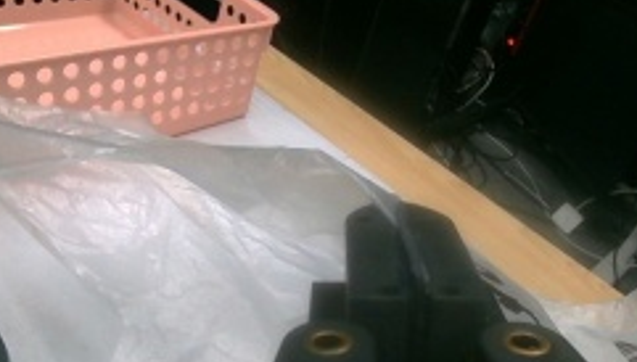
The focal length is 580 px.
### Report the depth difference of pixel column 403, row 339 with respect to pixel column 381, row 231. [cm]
-2.6

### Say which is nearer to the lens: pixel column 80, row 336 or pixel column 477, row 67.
pixel column 80, row 336

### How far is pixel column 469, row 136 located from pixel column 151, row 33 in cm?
159.9

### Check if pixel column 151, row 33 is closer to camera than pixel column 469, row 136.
Yes

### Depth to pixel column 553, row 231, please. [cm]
163.5

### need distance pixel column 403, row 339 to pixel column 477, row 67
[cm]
188.0

